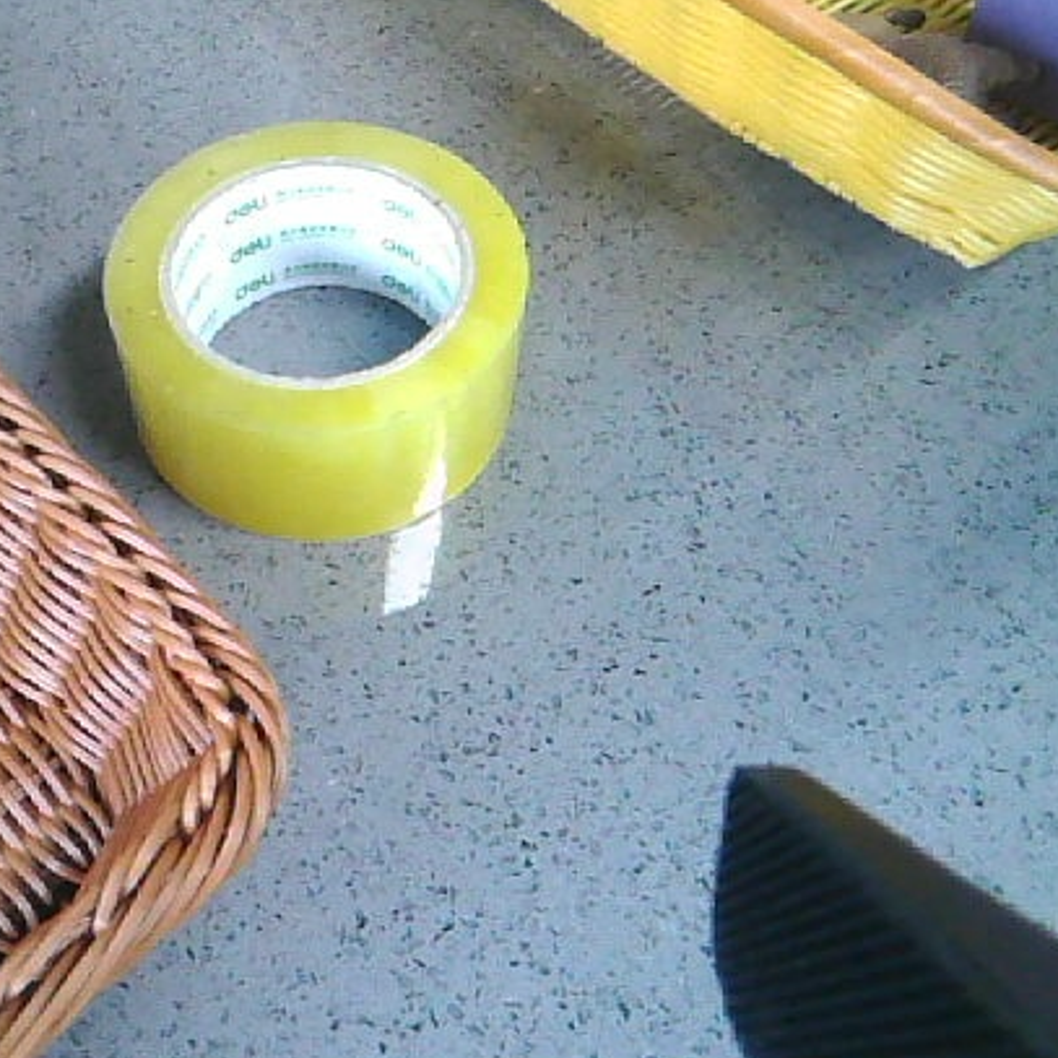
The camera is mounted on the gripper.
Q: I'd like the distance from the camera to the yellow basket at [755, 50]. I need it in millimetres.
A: Approximately 373 millimetres.
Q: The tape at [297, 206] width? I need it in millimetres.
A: Something like 106 millimetres.
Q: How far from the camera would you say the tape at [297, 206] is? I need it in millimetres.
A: 369 millimetres from the camera.
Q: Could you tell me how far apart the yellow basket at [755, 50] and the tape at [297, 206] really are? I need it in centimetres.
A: I'd say 14.0 centimetres.
